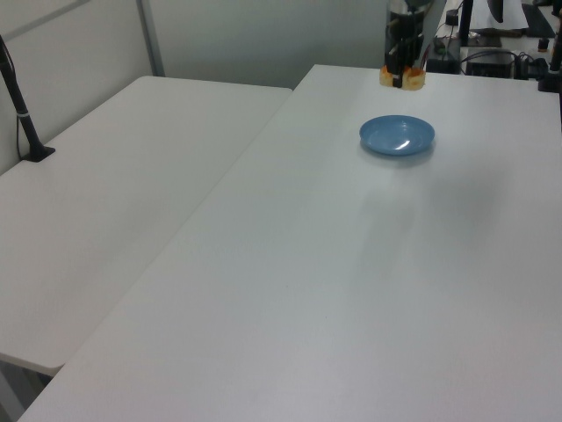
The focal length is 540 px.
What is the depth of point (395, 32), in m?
1.225
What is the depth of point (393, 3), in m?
1.183
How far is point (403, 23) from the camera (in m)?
1.200
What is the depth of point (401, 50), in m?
1.244
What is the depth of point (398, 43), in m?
1.234
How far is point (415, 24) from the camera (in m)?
1.203
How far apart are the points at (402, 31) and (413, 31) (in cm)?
2.3
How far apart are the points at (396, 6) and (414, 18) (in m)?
0.052
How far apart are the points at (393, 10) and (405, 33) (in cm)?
5.8
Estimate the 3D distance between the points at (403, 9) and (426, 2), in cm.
13.6
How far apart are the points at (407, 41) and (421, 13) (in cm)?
6.7
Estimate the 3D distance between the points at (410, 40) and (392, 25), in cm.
6.5
